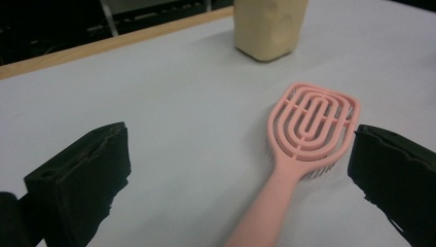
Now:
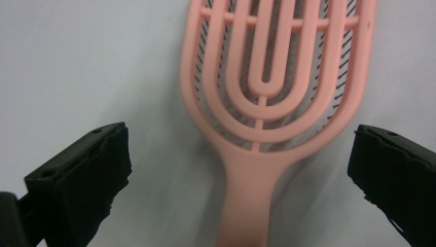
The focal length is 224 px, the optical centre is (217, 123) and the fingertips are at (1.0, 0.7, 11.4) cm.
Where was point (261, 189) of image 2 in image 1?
[292, 175]
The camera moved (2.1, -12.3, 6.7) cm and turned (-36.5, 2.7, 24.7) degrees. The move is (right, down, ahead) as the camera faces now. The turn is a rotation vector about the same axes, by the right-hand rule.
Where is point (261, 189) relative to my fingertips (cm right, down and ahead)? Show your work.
Match in image 1: (292, 175)
Lens distortion: small
Corrected for the turn = (292, 175) rotated by (36.5, -2.7, -24.7) degrees = (271, -8)
Disparity in y = -8 - 189 = -197 px
Pixels from centre = -8 - 123 = -131 px
Depth = (focal length × move down - pixels from centre × move ahead) / disparity = (224 × (-12.3) - (-131) × 6.7) / (-197) = (-2755.2 - (-877.7)) / (-197) = -1877.5 / (-197) = 9.5 cm
Right of the camera = (x - centre x) × depth / focal length = (261 - 217) × 9.5 / 224 = 1.9 cm
Down from the camera = (y - centre y) × depth / focal length = (189 - 123) × 9.5 / 224 = 2.8 cm
From the fingertips = (right, down, depth) - fingertips = (1.9, 2.8, 9.5) - (1.0, 0.7, 11.4) = (0.9, 2.1, -1.9) cm
Between the fingers? maybe
